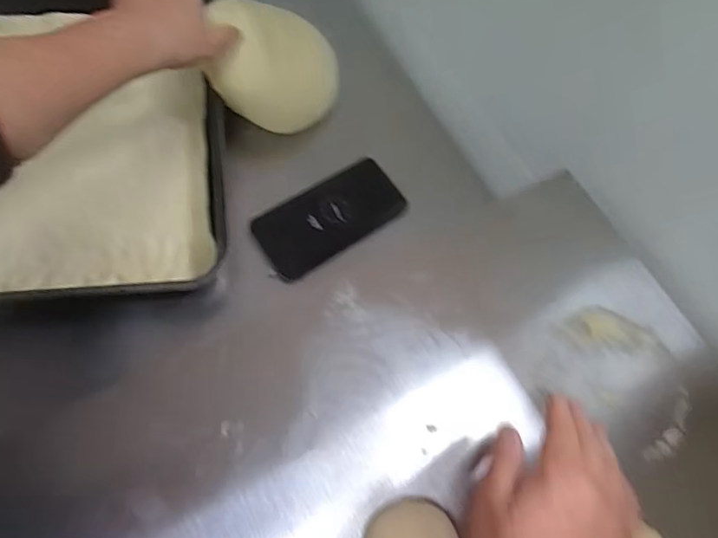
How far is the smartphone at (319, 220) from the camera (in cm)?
58.6
